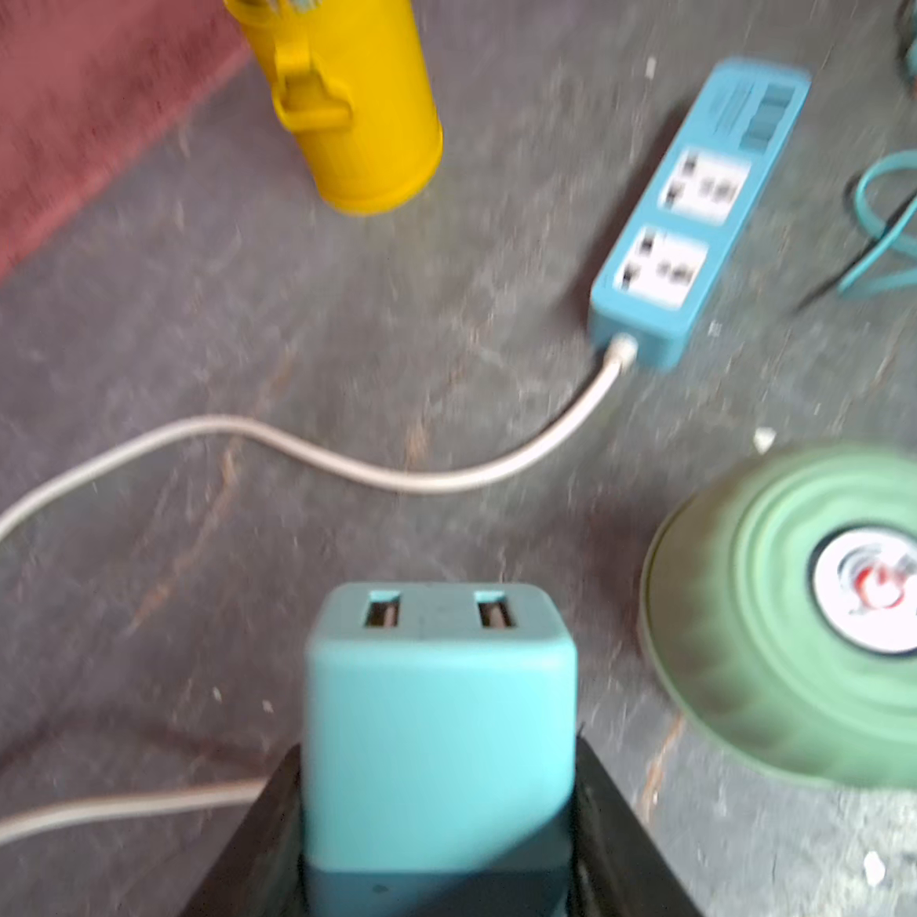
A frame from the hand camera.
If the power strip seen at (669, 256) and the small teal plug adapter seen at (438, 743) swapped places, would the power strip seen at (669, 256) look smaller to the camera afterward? No.
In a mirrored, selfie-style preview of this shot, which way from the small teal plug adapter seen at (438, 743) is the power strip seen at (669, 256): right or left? Left.
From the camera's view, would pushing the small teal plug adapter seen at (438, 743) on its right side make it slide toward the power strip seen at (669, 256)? No.
